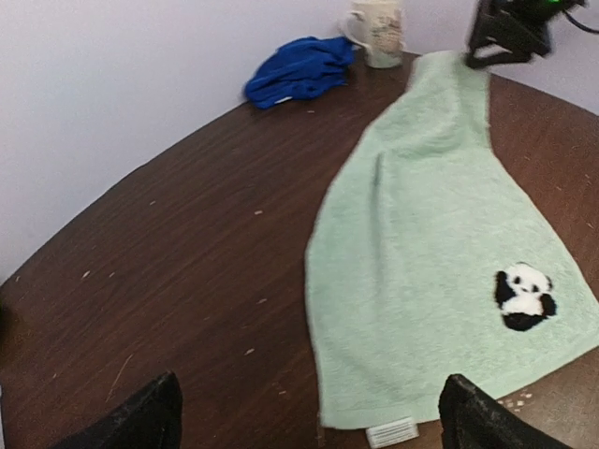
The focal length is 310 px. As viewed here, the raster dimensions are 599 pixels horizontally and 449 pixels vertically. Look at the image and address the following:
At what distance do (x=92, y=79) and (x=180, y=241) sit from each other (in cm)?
31.3

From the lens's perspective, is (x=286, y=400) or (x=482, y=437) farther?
(x=286, y=400)

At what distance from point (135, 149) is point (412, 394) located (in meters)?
0.53

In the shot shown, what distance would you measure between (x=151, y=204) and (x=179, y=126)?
0.589 ft

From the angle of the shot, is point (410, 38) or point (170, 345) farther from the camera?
point (410, 38)

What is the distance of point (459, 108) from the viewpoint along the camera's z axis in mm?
329

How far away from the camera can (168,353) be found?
25.2cm

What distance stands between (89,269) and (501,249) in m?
0.48

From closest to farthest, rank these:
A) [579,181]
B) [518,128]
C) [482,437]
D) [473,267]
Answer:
[482,437]
[473,267]
[579,181]
[518,128]

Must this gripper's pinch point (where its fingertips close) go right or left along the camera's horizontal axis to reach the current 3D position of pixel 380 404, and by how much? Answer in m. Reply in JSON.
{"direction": "right", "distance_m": 0.049}

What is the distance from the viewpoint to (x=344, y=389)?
0.20 metres

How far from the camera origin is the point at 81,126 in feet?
1.29

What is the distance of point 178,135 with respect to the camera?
0.52 metres

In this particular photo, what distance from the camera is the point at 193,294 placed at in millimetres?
290

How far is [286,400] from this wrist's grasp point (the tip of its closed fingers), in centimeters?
13.5

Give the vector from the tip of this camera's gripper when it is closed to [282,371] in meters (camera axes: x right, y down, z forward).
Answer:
(-0.021, 0.052, 0.131)

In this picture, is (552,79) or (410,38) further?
(410,38)

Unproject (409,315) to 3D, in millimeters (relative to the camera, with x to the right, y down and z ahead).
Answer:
(79, 63, 229)

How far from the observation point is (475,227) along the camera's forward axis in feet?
0.88

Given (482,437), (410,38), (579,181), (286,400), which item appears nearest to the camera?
(482,437)

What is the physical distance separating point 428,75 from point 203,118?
39.5 centimetres

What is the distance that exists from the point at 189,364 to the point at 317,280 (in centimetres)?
13.4

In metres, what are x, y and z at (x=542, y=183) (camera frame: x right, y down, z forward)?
(0.265, -0.057, 0.285)

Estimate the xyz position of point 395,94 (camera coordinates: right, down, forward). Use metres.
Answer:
(0.145, -0.231, 0.472)

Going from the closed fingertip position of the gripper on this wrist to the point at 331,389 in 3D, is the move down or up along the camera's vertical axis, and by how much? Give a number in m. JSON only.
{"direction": "down", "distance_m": 0.058}

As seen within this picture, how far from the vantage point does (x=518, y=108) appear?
38.8cm

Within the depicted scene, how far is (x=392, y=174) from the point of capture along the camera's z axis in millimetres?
328
